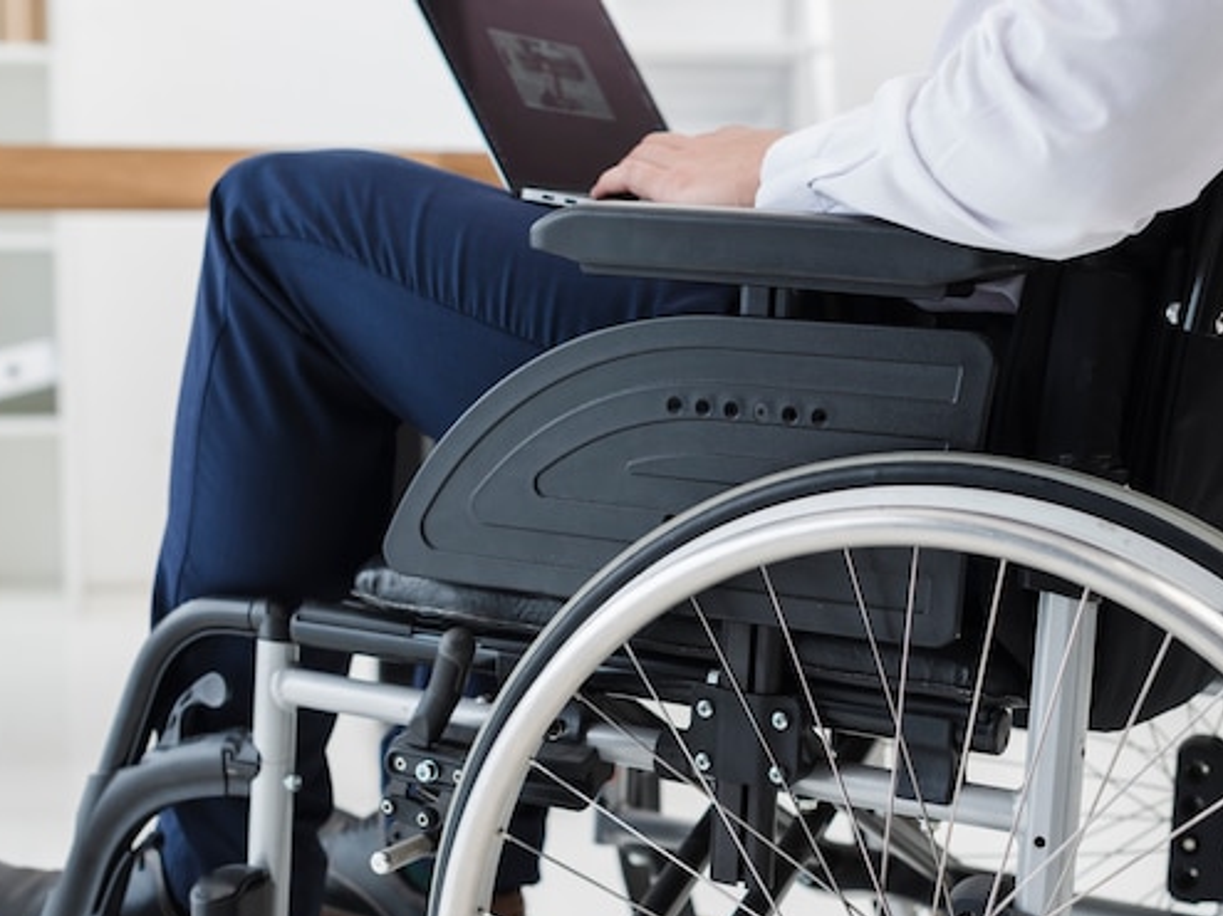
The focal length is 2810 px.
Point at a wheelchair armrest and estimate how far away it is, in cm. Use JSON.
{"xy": [766, 251], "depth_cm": 145.7}
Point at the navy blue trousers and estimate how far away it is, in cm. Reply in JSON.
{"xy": [332, 404], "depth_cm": 176.1}
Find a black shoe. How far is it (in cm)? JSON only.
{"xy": [399, 912], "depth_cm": 208.1}
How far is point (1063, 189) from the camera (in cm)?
139.7
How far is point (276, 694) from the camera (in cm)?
172.7
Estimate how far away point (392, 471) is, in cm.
182.9
